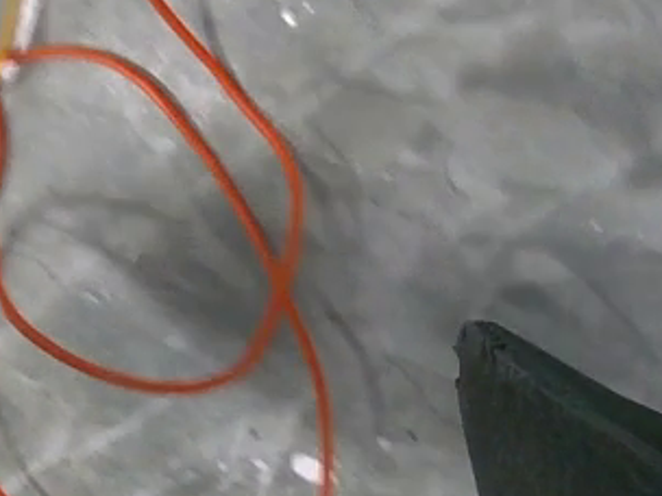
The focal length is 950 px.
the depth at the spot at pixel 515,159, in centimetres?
Looks like 14.8 cm.
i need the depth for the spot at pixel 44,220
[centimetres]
Maybe 17.5 cm.
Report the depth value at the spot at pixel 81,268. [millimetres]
177 mm, roughly.
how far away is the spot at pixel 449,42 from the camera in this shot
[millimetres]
144 mm.
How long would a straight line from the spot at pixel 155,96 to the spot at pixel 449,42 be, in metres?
They're about 0.051 m apart.
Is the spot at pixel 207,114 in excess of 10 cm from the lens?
yes
